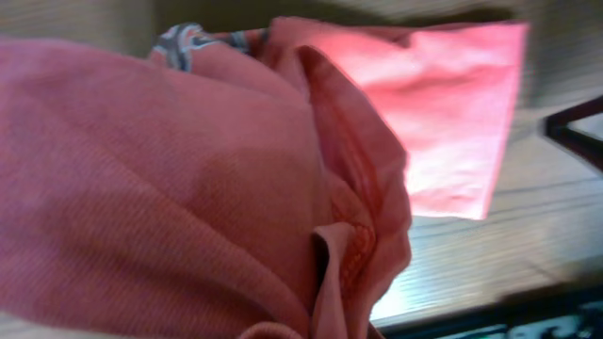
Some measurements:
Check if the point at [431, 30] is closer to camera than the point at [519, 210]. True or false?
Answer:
true
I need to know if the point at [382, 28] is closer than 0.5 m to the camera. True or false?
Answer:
true
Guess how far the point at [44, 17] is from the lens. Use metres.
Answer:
0.201 m
